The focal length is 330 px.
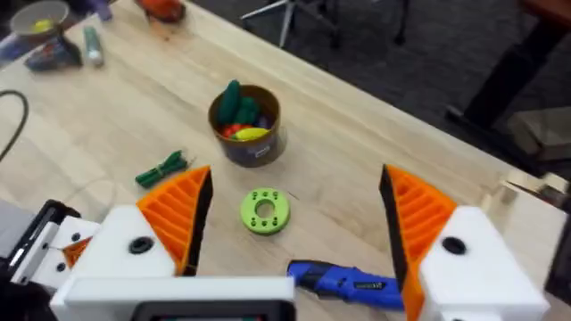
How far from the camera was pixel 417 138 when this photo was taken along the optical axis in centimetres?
70.2

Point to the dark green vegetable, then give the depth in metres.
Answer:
(162,169), 0.643 metres

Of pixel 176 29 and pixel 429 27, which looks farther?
pixel 429 27

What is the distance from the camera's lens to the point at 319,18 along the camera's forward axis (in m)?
2.22

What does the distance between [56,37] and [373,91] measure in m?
1.62

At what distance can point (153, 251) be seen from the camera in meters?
0.12

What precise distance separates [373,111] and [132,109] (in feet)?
1.81

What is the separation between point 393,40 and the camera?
2.25m

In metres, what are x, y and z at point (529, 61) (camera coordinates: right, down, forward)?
(0.972, -0.380, 1.323)

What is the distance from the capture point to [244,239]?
0.58 meters

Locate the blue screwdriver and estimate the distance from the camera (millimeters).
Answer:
[343, 278], 509 millimeters

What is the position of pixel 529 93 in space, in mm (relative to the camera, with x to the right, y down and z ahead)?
(1438, -374, 1957)

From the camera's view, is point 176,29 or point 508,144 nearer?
point 176,29

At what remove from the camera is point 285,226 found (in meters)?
0.60

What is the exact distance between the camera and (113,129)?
72.1 centimetres

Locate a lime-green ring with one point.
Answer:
(265, 212)

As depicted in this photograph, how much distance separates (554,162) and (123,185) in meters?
2.00

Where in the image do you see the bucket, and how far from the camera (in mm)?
(245, 126), 650 mm

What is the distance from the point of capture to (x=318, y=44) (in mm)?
2242

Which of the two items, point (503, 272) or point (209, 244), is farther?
point (209, 244)

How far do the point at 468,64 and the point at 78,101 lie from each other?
218.2 centimetres
